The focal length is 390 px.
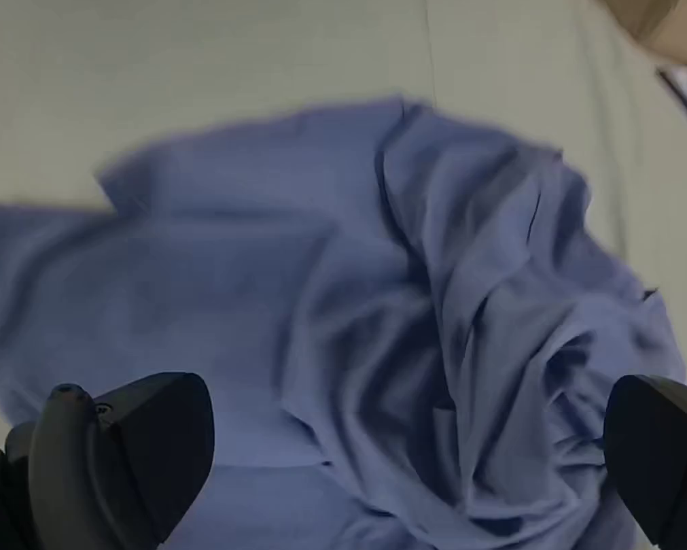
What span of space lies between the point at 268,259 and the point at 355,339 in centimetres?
6.0

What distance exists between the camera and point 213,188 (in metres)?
0.20

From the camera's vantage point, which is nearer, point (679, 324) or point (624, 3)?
point (679, 324)

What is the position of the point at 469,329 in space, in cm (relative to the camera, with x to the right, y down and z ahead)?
(6.0, 2.8, 18.2)

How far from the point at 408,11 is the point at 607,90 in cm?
24.2

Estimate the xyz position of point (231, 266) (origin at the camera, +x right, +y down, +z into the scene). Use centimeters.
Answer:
(-5.8, -0.3, 19.7)

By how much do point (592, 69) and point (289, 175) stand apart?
0.38 metres

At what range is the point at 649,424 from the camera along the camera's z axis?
62 millimetres

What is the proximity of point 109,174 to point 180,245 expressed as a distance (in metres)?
0.07

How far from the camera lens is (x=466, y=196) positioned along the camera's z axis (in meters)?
0.22

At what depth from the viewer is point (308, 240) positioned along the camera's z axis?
20.8 cm

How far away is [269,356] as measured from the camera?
0.622 ft

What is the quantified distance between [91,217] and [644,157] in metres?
0.47

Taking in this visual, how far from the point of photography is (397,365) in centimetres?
19.4

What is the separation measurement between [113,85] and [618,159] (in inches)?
17.14

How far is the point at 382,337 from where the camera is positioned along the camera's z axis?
0.638 ft

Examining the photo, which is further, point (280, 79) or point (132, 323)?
point (280, 79)

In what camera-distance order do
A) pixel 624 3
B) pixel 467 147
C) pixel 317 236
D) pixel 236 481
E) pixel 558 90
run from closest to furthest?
1. pixel 236 481
2. pixel 317 236
3. pixel 467 147
4. pixel 558 90
5. pixel 624 3

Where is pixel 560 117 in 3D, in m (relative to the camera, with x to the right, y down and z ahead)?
(0.195, -0.138, 0.289)

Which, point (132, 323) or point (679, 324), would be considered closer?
point (132, 323)

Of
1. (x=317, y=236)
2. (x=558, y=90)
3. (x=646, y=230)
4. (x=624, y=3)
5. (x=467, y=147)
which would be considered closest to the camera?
(x=317, y=236)

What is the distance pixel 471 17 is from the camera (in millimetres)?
315

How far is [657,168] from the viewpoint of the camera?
29.8cm
